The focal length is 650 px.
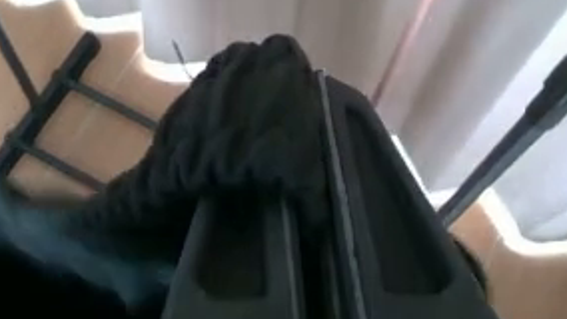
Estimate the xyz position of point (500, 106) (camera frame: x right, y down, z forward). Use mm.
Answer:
(314, -77, 951)

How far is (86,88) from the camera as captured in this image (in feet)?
4.388

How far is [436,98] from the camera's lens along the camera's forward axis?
1.081 meters

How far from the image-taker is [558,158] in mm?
1066

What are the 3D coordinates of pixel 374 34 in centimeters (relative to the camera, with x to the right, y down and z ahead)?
(13.2, -18.2, 94.3)

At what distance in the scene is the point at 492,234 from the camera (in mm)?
1300

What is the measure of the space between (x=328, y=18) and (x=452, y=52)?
0.197m

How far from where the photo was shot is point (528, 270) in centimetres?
127.9

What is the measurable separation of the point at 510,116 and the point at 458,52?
0.418 ft

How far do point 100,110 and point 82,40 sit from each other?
0.553 feet

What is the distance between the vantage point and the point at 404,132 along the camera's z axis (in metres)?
1.249

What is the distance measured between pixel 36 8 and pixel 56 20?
0.197 ft

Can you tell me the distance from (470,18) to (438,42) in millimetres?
91

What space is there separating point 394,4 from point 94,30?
2.540ft

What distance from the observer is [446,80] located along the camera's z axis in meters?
1.024

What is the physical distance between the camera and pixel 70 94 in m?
1.342

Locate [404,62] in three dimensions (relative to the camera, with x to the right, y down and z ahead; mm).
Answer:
(190, -153, 1026)

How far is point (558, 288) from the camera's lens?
50.02 inches
